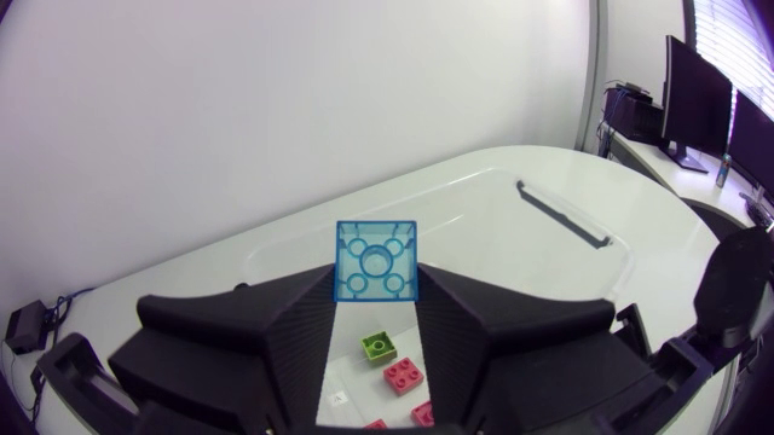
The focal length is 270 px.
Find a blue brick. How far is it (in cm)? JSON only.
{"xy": [377, 261], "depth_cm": 10.5}
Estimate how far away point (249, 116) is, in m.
0.429
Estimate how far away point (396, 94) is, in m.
0.561
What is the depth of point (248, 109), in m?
0.422
